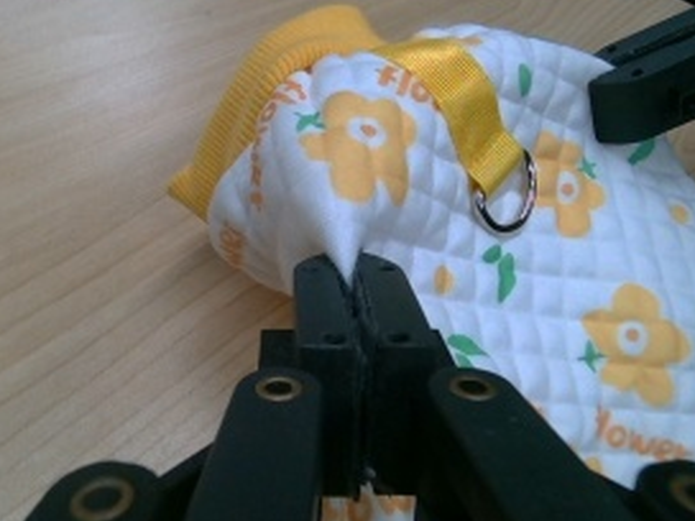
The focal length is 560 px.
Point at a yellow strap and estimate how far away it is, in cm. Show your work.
Position in the image: (435, 57)
Edge pixels: (414, 41), (511, 169)
Apparent span = √((511 − 414)² + (169 − 41)²) = 161 px
Real span ≈ 3.9 cm
Distance from the camera = focal length × real span / apparent span = 560 × 3.9 / 161 = 13.6 cm
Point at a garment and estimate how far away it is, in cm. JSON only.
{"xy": [619, 305], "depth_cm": 14.6}
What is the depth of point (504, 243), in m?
0.139
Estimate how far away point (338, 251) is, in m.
0.101
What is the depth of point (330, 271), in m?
0.096
